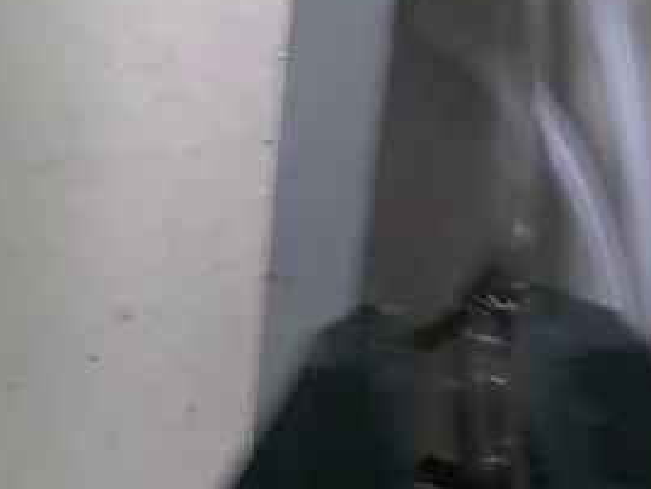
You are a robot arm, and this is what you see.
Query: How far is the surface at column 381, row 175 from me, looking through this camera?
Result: Estimated at 10.4cm.
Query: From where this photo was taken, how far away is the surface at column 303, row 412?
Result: About 7.8cm.
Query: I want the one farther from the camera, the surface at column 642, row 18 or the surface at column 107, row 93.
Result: Looks like the surface at column 107, row 93.
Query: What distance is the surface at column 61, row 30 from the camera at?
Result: The depth is 16.3cm.
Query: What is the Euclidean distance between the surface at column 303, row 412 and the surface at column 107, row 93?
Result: My estimate is 9.2cm.
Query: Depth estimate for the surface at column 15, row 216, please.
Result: 15.6cm or so.
